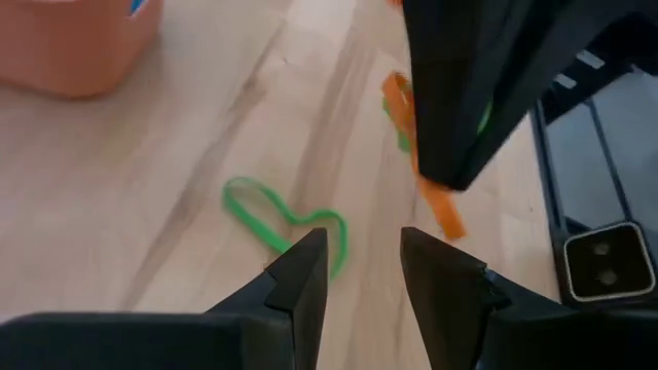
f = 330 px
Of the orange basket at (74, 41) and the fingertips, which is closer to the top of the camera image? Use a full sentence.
The orange basket at (74, 41) is nearer the top of the camera image than the fingertips.
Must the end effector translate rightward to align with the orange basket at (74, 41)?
Nope
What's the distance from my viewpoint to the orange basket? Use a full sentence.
From the viewpoint of this photo, the orange basket is 122 millimeters away.
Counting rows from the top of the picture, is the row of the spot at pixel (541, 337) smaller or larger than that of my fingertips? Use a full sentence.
The row number is larger for the spot at pixel (541, 337).
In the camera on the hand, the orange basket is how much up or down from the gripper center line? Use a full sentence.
The up/down offset of the orange basket from the tool axis, in the gripper's frame, is 65 millimeters up.
